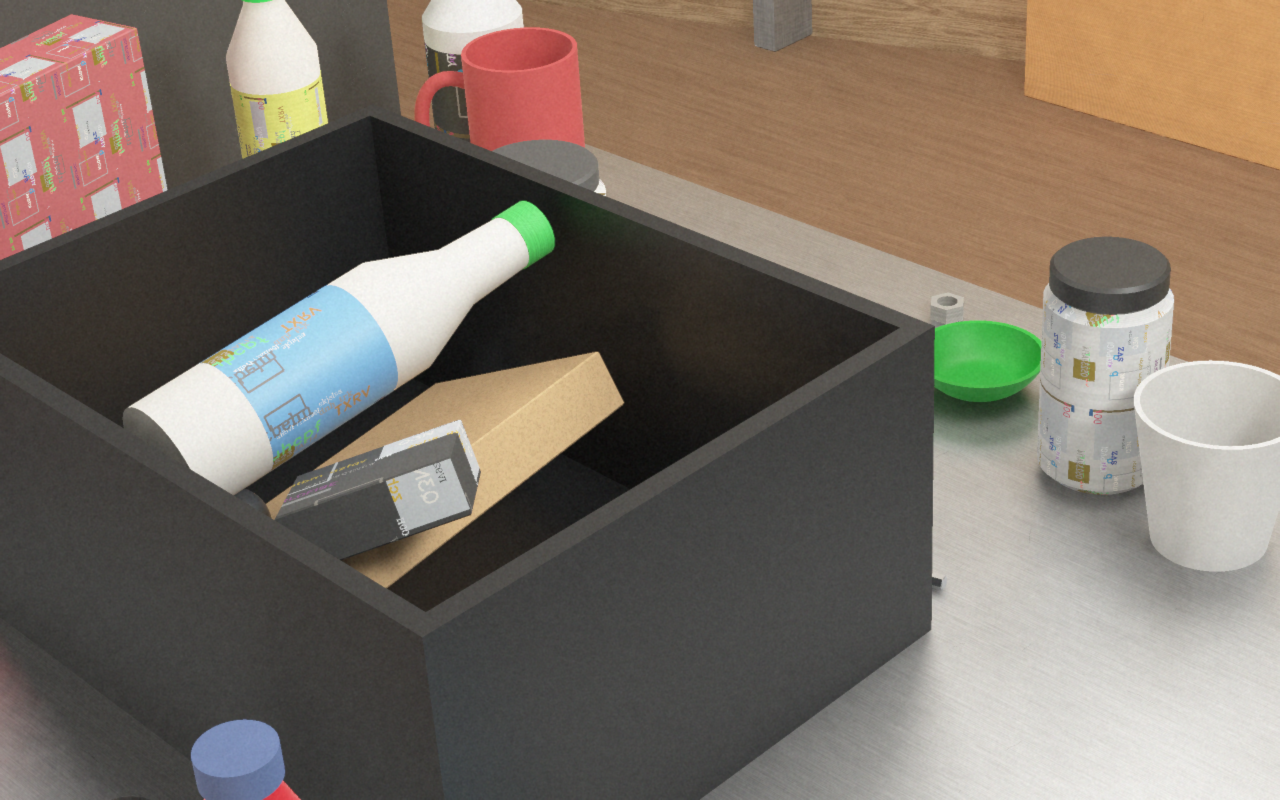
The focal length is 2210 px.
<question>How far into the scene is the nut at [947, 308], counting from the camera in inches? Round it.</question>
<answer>52</answer>
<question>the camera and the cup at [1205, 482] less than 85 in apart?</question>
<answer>Yes</answer>
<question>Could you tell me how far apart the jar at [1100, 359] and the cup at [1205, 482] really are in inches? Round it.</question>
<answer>3</answer>
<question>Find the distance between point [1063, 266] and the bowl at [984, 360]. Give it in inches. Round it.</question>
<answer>7</answer>
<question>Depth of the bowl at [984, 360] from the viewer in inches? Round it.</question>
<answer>51</answer>
